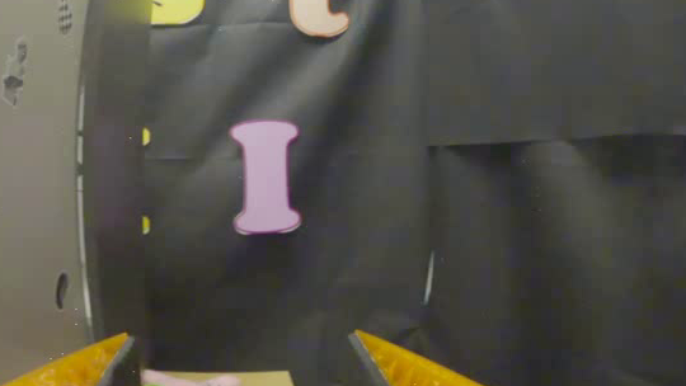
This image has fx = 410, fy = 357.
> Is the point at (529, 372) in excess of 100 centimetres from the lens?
no
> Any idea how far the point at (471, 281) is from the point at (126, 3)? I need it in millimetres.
Roughly 906 millimetres.
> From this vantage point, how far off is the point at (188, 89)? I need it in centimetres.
It's roughly 88.0 centimetres from the lens.
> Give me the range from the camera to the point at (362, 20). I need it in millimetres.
About 957 millimetres from the camera.
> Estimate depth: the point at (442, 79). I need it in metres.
0.930 metres from the camera.
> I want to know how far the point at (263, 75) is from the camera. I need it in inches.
Somewhere near 36.5 inches.
